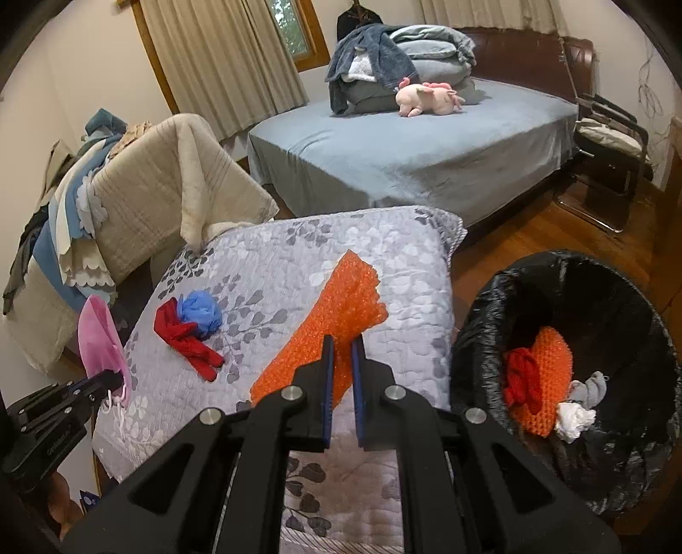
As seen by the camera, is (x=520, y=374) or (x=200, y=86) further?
(x=200, y=86)

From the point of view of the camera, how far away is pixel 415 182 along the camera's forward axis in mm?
664

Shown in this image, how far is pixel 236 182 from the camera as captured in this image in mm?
611

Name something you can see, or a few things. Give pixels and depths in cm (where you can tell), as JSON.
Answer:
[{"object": "orange bubble-wrap sheet", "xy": [337, 324], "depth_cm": 11.2}, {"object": "metal chair", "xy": [610, 162]}, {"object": "bed", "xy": [426, 158], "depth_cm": 66.2}, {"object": "blue crumpled bag", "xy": [200, 313], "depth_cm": 34.4}, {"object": "red glove", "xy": [188, 341], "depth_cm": 32.3}, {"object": "black-lined trash bin", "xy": [625, 398]}]

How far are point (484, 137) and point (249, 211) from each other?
2.697 feet

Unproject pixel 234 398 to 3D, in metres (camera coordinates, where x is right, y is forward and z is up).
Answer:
(-0.132, 0.280, -0.146)

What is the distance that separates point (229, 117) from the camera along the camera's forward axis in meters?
1.938

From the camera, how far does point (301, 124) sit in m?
1.311

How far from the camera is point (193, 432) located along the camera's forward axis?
5.5cm

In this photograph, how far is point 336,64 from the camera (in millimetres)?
1046

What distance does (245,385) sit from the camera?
0.949 ft

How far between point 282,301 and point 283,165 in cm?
114.0

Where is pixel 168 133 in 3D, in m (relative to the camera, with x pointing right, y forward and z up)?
(-0.384, 0.417, 0.325)

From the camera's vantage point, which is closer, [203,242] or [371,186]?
[203,242]

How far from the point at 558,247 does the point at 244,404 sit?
126.9 centimetres

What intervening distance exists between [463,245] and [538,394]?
31.73 inches

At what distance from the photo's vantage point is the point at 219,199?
0.592 m
